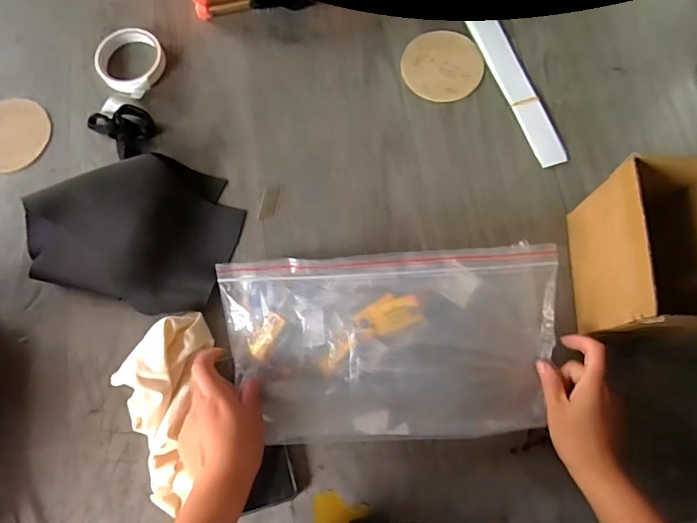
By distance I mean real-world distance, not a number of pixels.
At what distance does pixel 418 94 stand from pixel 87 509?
23.96 inches

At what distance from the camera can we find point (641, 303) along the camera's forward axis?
399mm

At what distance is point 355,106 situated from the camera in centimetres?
60.5

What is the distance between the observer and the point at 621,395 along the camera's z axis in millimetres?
541

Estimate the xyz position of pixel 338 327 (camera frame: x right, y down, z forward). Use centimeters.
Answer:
(-1.1, 7.2, 51.2)

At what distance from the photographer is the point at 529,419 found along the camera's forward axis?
18.55 inches

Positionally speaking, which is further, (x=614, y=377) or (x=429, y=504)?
(x=614, y=377)

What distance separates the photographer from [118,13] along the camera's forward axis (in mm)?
651

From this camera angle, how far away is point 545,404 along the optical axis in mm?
465

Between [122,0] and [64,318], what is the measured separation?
1.462 feet

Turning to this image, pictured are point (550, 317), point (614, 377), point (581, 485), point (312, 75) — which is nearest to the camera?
point (581, 485)

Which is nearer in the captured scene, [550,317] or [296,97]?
[550,317]

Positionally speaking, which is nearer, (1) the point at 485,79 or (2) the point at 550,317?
(2) the point at 550,317

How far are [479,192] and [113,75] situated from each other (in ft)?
1.629

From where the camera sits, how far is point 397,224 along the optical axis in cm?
56.3

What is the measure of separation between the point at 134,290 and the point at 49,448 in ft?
0.623

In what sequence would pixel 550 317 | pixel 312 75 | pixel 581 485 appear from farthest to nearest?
pixel 312 75
pixel 550 317
pixel 581 485

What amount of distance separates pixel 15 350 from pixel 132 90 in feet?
1.142

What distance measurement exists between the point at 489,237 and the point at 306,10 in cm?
39.3

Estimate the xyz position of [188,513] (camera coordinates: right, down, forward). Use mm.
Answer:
(-129, 203, 378)

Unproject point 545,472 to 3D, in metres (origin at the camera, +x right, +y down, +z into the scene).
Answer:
(0.204, 0.218, 0.484)

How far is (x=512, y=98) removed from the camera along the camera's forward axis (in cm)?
59.3

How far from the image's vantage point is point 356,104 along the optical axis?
1.988 ft
